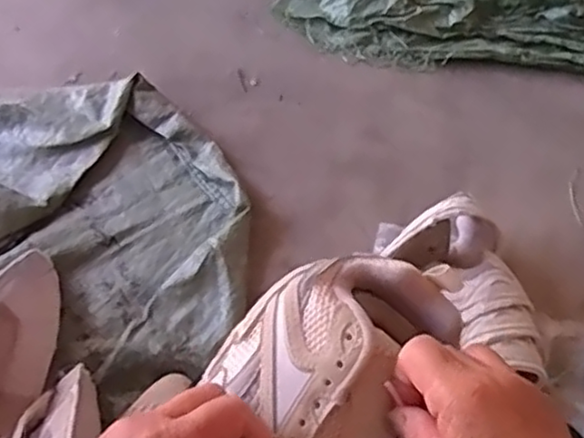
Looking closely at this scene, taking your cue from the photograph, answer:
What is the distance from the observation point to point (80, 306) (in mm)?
878

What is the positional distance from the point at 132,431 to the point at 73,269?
2.010 feet

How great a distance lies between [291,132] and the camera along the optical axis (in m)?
1.004

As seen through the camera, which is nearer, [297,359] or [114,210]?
[297,359]

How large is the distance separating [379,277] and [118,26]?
0.873 metres

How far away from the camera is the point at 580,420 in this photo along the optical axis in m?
0.728

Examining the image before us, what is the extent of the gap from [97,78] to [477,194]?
62.4cm

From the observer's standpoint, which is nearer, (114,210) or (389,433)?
(389,433)

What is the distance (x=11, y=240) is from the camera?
0.914 metres

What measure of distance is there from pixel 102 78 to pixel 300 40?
1.071ft

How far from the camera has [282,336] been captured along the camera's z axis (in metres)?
0.378

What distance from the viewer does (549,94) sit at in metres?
1.038

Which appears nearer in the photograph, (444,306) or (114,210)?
(444,306)

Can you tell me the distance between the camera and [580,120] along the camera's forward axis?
1.013 m

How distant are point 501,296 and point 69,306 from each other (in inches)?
20.97

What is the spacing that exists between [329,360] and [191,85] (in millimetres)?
763

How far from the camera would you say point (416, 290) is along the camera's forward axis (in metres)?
0.391

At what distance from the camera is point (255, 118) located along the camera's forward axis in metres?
1.019

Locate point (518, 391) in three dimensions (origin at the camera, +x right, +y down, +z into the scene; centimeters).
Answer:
(10.5, 7.9, 30.7)

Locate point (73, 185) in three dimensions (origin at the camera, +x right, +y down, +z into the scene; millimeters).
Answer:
(-300, -50, 955)

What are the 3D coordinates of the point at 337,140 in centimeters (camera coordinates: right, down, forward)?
(7.2, -12.0, 99.1)
